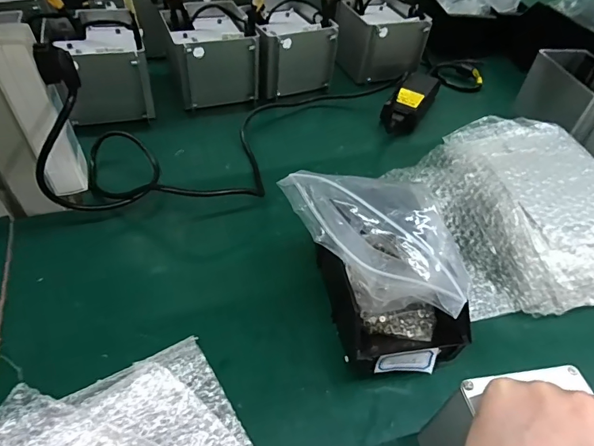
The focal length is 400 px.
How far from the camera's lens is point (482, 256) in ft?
1.467

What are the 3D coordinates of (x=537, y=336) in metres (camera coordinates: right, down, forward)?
(0.242, 0.114, 0.411)

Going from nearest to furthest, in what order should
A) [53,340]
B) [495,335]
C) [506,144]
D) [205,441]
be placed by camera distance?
[205,441], [53,340], [495,335], [506,144]

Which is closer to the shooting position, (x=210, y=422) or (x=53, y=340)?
(x=210, y=422)

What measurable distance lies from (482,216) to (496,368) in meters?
0.161

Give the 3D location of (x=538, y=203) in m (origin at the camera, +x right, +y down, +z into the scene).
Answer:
(0.263, -0.022, 0.444)

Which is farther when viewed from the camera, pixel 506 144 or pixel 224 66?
pixel 224 66

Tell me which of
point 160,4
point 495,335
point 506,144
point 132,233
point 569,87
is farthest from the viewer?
point 160,4

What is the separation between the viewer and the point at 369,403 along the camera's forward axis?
353 mm

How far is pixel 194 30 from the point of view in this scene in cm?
64.6

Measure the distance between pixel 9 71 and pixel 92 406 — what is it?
11.54 inches

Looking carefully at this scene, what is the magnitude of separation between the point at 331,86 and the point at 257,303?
46.3 cm

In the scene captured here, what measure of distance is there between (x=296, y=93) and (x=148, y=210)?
0.344 meters

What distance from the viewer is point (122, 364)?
1.171 feet

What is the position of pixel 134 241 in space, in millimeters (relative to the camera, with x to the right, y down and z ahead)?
(-189, 22, 463)

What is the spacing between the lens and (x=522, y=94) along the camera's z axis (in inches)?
27.87

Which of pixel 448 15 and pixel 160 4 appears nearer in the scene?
pixel 160 4

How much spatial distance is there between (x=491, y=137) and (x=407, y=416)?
0.376 metres

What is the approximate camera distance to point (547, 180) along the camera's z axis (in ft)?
1.543

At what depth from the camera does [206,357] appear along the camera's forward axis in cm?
36.4

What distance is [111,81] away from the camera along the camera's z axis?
544mm

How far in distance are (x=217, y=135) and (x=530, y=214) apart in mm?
417

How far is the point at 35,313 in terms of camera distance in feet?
1.234
